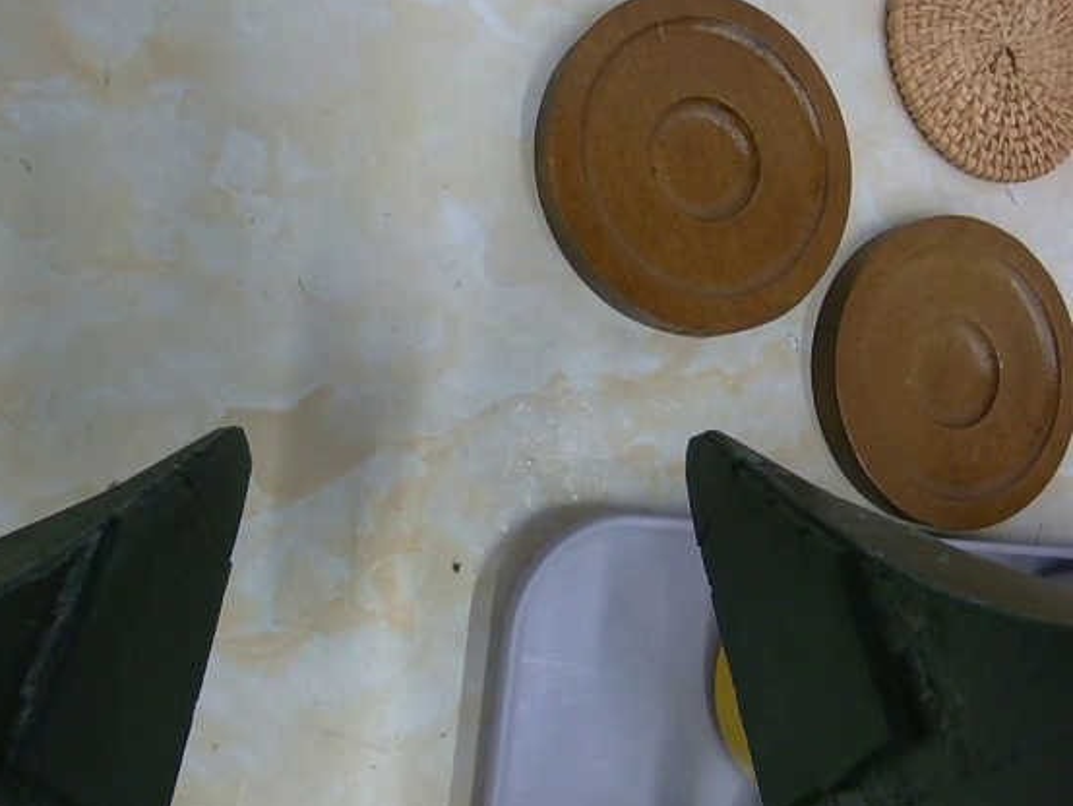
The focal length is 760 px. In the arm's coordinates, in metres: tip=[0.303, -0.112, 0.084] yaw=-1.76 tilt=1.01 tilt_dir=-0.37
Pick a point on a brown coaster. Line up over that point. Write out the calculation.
Brown coaster: pixel (692, 148)
Going straight down, the gripper lands at: (404, 447)
Gap right in the picture ≈ 0.091 m
Gap up in the picture ≈ 0.095 m
Picture right, in the arm's axes = (cos(yaw), sin(yaw)) = (cos(-1.76), sin(-1.76)) = (-0.188, -0.982)
Picture up, in the arm's axes = (-sin(yaw), cos(yaw)) = (0.982, -0.188)
Move = gap right · picture right + gap up · picture up = 0.091 · (-0.188, -0.982) + 0.095 · (0.982, -0.188) = (0.076, -0.107) m
Goal = tip + move = (0.303, -0.112) + (0.076, -0.107) = (0.379, -0.219) m
Distance to move = √(0.076² + (-0.107)²) = 0.131 m
Already lined up (within 0.02 m)? 0.131 ≥ 0.02, so no
